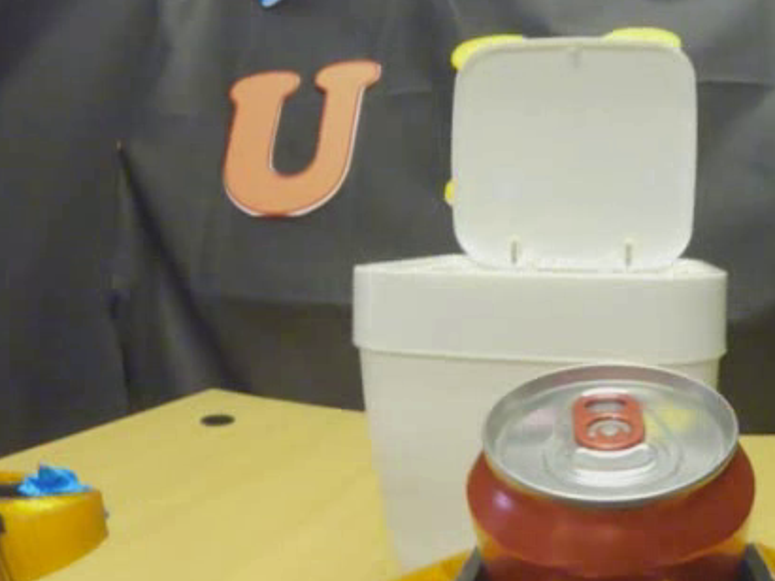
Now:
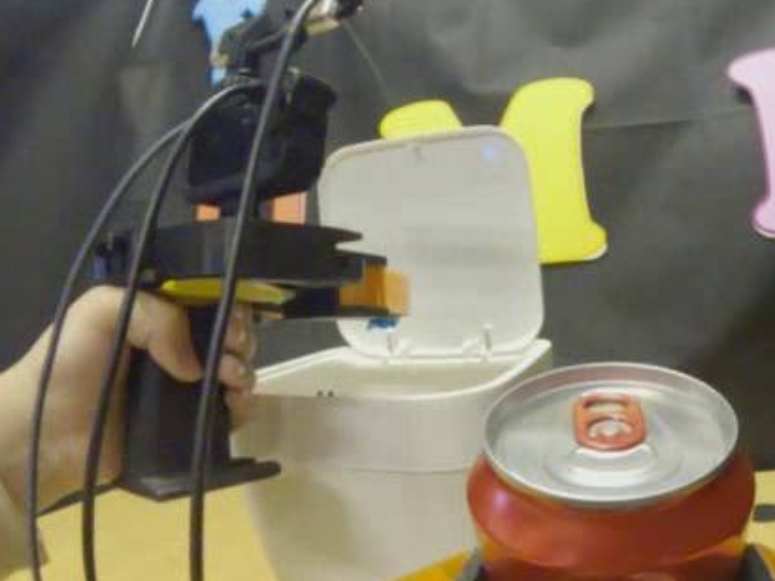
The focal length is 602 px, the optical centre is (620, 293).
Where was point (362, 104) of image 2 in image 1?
[434, 33]
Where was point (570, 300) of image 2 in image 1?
hidden
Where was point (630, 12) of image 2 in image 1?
out of view
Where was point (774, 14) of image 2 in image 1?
out of view
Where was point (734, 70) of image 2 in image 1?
out of view
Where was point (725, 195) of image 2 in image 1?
out of view
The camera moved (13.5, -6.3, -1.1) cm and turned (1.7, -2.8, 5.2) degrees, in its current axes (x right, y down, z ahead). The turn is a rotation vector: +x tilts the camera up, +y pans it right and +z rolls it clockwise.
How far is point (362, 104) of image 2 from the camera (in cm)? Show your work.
In image 1: (434, 33)
Lens distortion: too large to triangulate
Estimated depth: about 93.0 cm
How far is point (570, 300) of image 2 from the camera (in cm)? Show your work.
In image 1: hidden, so can't triangulate
Estimated depth: about 87.1 cm
